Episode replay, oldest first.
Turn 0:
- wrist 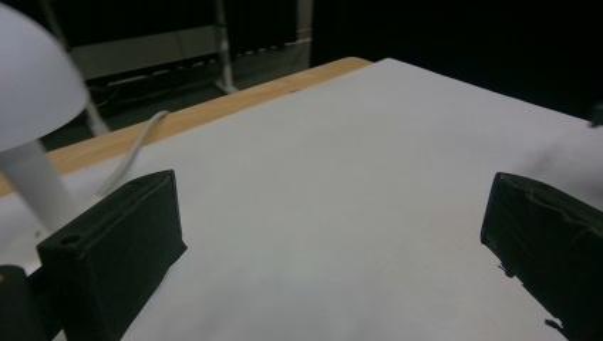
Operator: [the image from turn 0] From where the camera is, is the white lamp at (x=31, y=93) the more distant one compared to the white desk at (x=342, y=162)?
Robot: No.
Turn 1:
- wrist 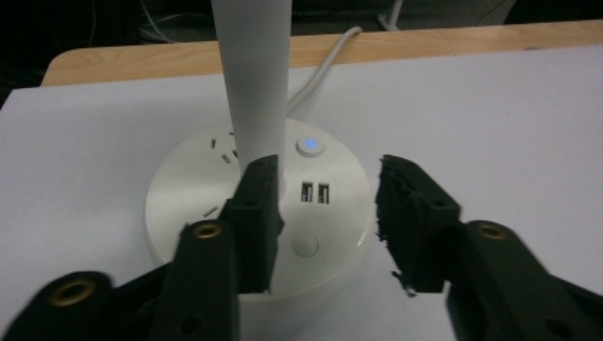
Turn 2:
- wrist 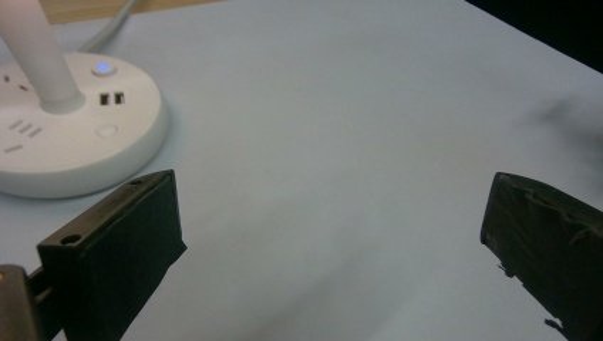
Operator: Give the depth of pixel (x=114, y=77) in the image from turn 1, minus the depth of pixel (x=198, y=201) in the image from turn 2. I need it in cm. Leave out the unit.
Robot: 8.8
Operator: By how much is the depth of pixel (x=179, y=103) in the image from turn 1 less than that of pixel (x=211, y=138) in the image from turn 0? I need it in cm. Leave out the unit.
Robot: 15.9
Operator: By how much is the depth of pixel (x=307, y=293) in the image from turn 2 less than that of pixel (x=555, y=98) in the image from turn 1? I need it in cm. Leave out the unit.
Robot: 10.6
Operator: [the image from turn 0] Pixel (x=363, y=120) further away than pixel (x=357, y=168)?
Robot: Yes.
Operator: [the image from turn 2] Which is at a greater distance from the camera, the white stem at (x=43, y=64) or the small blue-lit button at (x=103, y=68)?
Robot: small blue-lit button
